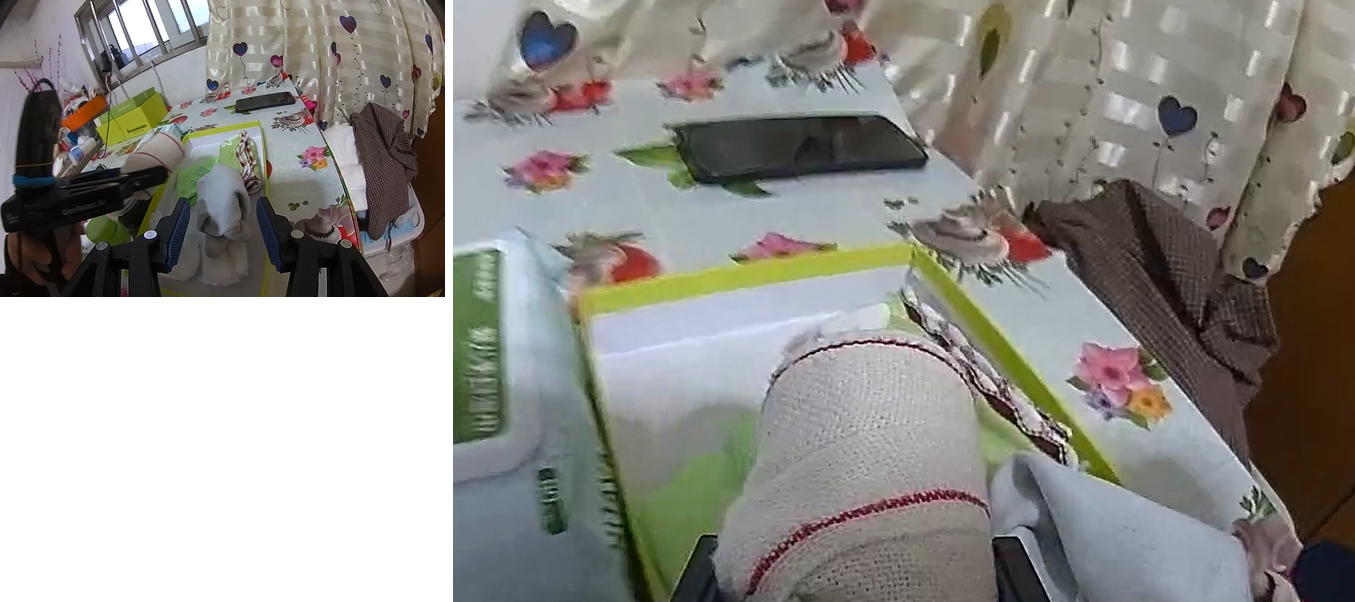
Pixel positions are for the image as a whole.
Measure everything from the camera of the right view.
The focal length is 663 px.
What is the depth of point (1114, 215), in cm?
57.3
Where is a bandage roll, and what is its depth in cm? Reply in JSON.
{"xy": [870, 526], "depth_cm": 9.8}
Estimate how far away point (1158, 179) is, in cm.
65.8
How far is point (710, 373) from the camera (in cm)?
24.8
